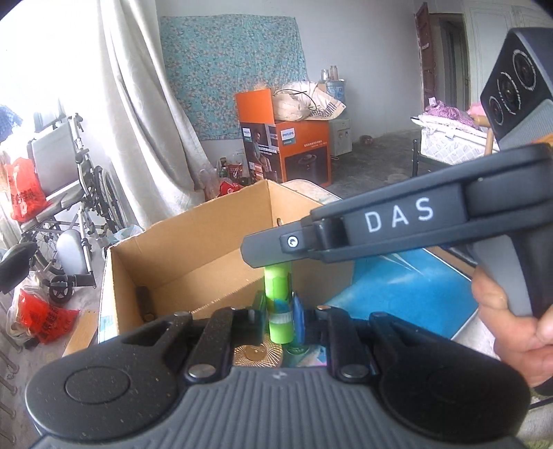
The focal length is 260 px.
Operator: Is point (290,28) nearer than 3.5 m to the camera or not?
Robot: yes
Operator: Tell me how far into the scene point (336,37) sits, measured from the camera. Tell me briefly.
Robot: About 2.03 m from the camera.
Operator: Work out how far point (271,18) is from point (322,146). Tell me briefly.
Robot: Straight line: 1.36 m.
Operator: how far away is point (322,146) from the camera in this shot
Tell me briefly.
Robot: 1.63 m or so.
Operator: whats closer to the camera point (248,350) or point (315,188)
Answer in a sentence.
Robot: Point (248,350) sits closer.
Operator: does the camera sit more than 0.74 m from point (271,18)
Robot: yes
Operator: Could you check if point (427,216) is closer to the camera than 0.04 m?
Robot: no
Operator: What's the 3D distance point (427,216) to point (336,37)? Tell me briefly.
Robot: Around 2.89 m.
